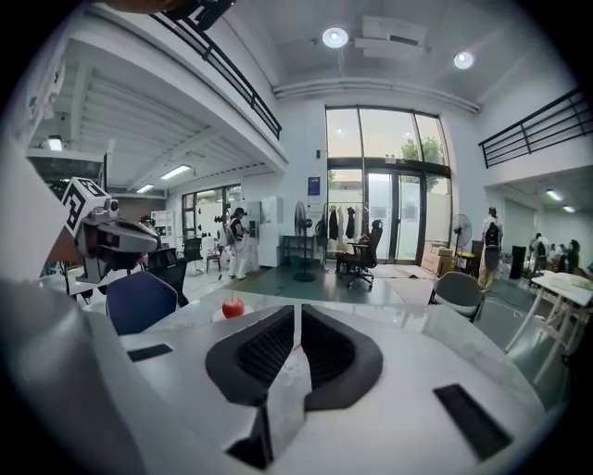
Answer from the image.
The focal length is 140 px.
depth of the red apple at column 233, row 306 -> About 43.1 cm.
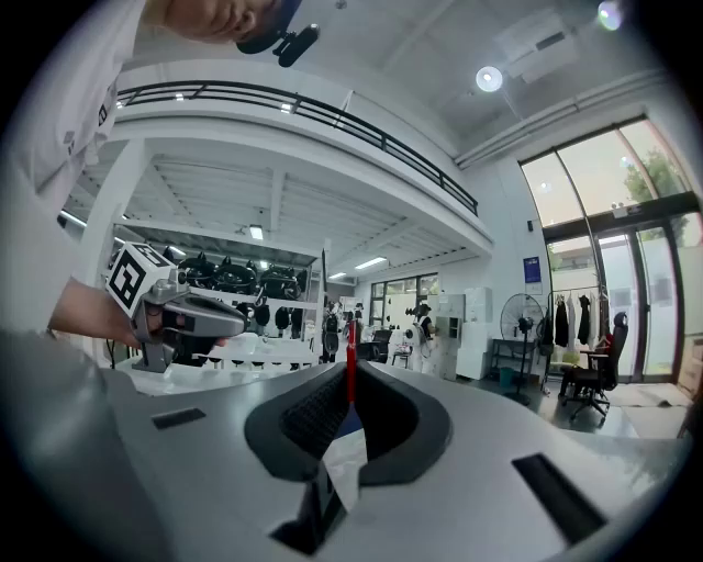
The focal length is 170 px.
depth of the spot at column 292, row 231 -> About 320.6 cm.
